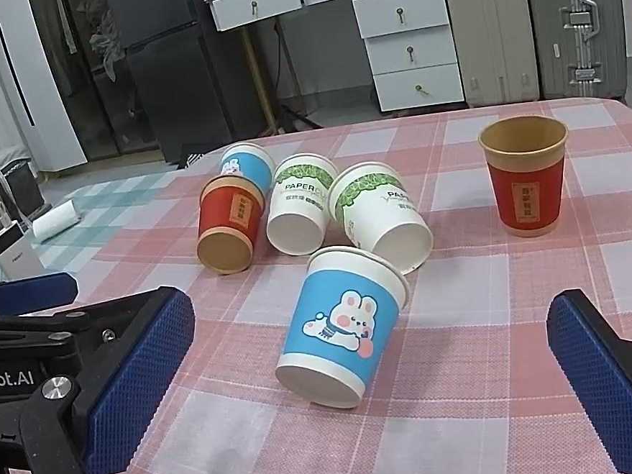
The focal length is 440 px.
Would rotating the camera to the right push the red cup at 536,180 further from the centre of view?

no

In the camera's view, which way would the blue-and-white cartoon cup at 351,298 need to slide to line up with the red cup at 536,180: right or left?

right

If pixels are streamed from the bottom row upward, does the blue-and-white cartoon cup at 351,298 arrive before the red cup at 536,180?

yes

